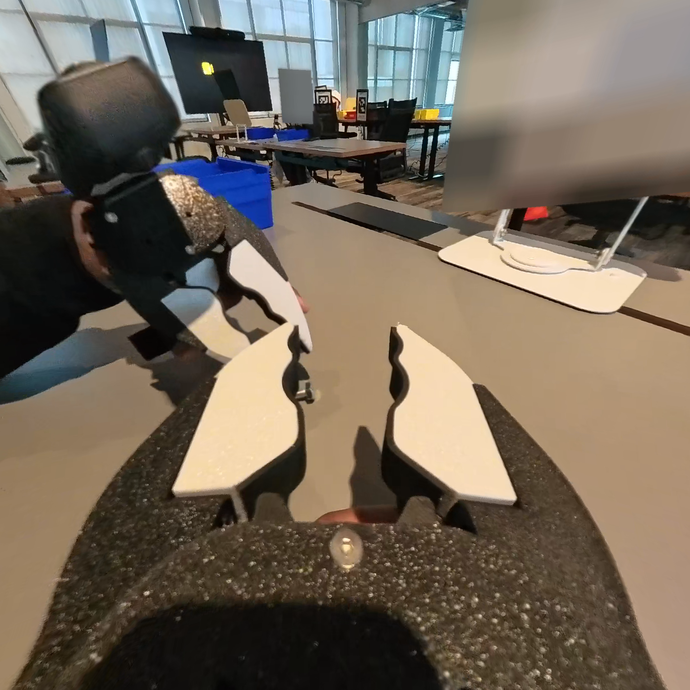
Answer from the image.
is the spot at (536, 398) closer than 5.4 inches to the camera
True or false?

False

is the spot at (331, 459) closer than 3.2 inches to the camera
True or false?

False

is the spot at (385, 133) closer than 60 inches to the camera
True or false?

False

